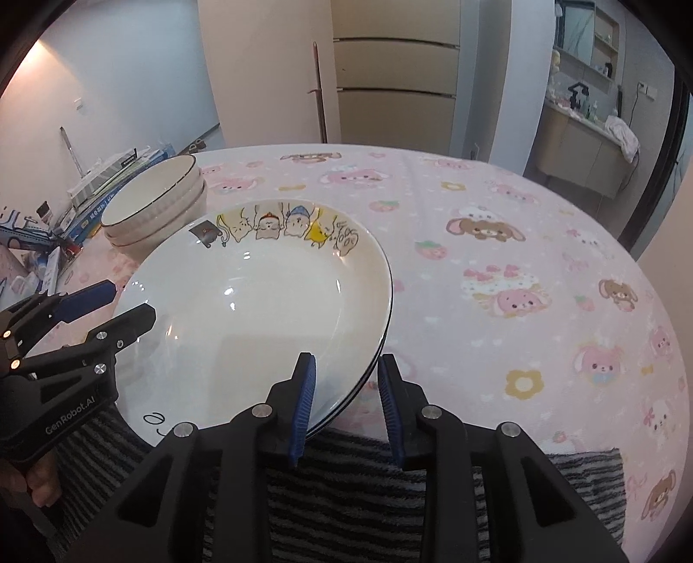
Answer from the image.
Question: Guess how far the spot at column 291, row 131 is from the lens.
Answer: 1.48 meters

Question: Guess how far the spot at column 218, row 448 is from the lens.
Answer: 0.06 meters

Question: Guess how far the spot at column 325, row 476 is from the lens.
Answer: 0.11 meters

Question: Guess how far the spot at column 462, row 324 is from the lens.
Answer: 0.19 meters

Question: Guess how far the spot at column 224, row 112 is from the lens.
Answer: 1.38 meters

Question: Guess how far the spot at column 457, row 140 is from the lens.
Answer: 1.45 meters

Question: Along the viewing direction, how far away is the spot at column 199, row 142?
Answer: 2.50 meters

